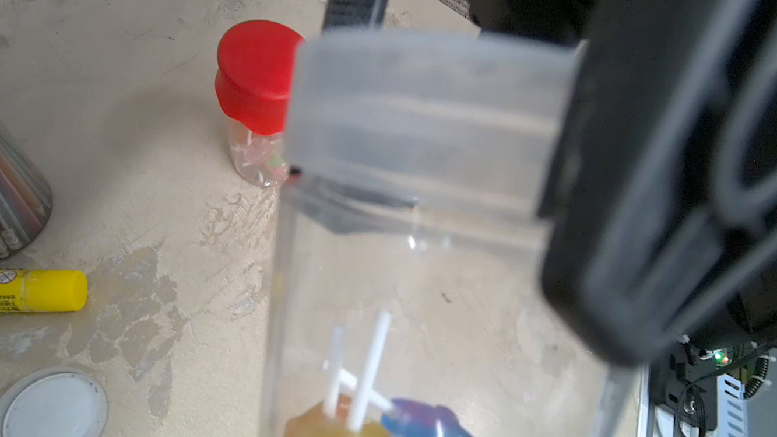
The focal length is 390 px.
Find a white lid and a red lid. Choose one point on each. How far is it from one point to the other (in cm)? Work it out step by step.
White lid: at (50, 413), depth ≈ 23.5 cm
Red lid: at (256, 52), depth ≈ 25.6 cm
Offset across the image ≈ 24.3 cm
Depth offset = 25.6 - 23.5 = 2.1 cm
Straight-line distance = sqrt(offset across the image^2 + depth offset^2) = sqrt(24.3^2 + 2.1^2) = 24.4 cm
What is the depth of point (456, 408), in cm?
6.2
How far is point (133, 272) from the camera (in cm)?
27.9
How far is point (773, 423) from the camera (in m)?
0.40
